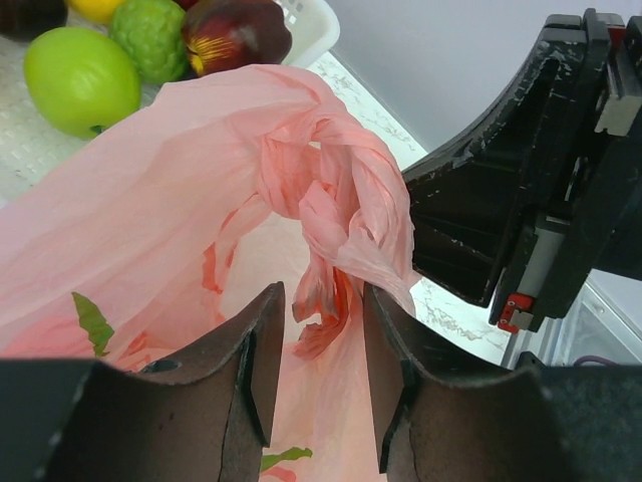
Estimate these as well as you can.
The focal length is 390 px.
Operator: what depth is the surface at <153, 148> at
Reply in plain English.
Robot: Close to 6.6 in.
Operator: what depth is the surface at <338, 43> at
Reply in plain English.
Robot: Close to 23.1 in.
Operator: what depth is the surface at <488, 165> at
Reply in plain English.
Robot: Close to 5.4 in.
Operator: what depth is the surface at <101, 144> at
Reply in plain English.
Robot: Close to 6.5 in.
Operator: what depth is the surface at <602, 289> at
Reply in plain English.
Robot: Close to 25.0 in.
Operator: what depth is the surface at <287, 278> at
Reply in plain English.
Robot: Close to 15.3 in.
